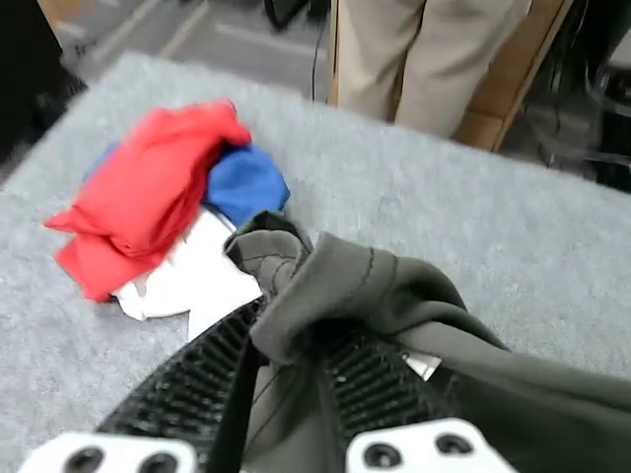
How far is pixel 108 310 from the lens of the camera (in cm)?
44.0

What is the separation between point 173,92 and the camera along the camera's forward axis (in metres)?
0.60

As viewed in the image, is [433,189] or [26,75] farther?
[26,75]

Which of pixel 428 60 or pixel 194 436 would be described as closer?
pixel 194 436

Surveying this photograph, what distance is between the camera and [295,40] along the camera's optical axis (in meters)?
1.77

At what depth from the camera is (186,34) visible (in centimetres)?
183.7

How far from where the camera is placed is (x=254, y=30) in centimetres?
182.3

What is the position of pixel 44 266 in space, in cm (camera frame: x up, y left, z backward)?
(-3.7, 27.4, -47.4)

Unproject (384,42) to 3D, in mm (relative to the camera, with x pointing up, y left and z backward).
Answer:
(294, -124, -700)

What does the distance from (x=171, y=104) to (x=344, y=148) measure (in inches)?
9.53

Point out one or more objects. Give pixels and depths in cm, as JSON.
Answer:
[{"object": "white shirt", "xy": [202, 277], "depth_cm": 44.3}, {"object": "red shirt", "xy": [149, 188], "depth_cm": 44.2}, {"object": "blue shirt", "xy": [242, 181], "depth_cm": 44.7}]

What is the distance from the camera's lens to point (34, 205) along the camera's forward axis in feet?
1.70

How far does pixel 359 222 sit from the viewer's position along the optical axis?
46.6cm

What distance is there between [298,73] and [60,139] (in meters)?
1.23

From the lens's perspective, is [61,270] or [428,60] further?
[428,60]

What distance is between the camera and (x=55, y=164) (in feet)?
1.81

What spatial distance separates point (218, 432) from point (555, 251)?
435mm

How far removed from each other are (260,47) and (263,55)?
4.9 cm
